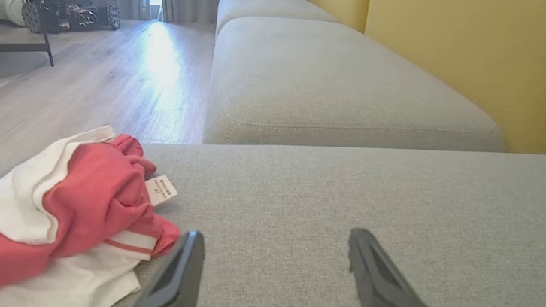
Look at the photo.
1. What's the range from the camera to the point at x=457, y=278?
About 25.6cm.
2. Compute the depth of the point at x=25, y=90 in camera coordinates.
About 169.0cm.
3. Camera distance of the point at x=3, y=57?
About 217.5cm.
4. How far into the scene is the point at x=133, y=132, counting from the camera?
About 137.6cm.
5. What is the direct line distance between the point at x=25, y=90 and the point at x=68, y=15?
About 150.3cm.
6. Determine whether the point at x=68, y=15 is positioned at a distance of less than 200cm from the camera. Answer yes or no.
No.
